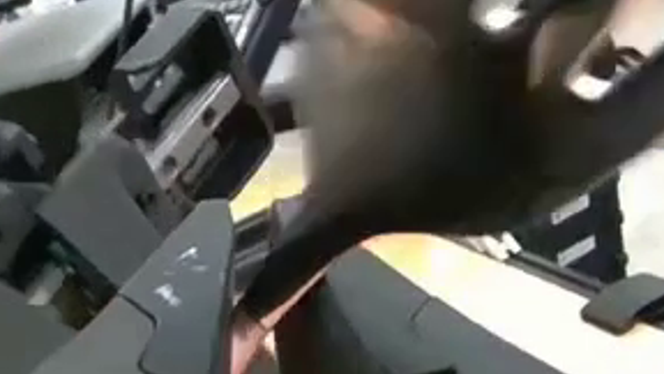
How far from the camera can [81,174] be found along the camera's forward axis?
0.605 feet

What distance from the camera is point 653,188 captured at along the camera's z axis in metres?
2.364

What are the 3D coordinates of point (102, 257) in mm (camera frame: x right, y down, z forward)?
(-56, 17, 177)

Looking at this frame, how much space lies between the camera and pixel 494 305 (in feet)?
1.623

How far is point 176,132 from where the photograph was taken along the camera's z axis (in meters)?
0.219

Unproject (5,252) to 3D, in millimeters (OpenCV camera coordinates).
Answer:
(-80, 17, 174)

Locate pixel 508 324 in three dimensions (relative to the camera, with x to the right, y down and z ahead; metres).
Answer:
(0.099, 0.079, 0.476)

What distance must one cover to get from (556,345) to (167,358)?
0.416m

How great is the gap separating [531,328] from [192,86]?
1.017 feet

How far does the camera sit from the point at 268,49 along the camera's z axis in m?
0.533

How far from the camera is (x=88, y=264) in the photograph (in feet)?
0.574

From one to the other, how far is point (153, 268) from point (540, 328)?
16.30 inches

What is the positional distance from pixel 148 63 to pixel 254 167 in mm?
54

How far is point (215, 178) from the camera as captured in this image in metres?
0.235

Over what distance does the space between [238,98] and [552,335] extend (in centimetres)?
29.6

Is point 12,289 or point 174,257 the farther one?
point 12,289

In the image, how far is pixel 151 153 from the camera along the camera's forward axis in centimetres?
21.3

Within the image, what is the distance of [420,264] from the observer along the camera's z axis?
0.558m
